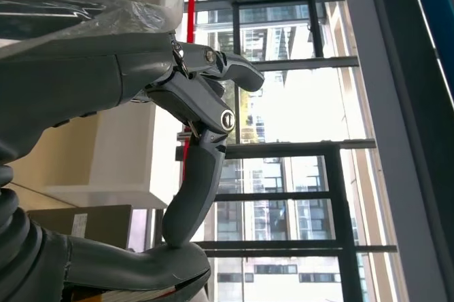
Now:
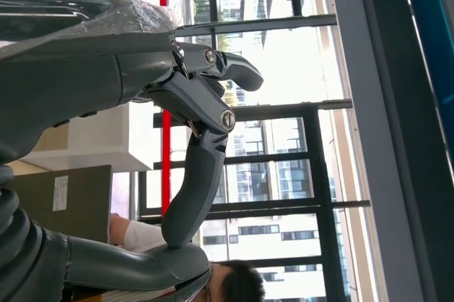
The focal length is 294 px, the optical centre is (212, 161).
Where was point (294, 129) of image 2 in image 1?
[314, 166]
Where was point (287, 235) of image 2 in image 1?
[305, 277]
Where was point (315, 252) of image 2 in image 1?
[336, 298]
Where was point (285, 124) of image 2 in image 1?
[304, 161]
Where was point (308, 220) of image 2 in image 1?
[328, 263]
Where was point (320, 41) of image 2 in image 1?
[341, 83]
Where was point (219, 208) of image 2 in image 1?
[235, 245]
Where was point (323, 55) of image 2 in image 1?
[345, 97]
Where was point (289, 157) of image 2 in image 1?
[308, 195]
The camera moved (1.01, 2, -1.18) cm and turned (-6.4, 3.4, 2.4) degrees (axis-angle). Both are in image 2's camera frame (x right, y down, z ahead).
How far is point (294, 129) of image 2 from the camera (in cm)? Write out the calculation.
Match in image 1: (314, 166)
Lens distortion: small
Corrected for the turn = (314, 166) rotated by (6.4, -3.4, -2.4) degrees = (295, 129)
Shift in x = 295 − 294 = 1 px, too small to triangulate
Depth by eye ≈ 314.8 cm
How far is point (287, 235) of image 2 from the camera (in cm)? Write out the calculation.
Match in image 1: (305, 277)
Lens distortion: small
Corrected for the turn = (305, 277) rotated by (6.4, -3.4, -2.4) degrees = (287, 236)
Shift in y = 236 − 235 = 1 px, too small to triangulate
Depth by eye ≈ 295.4 cm
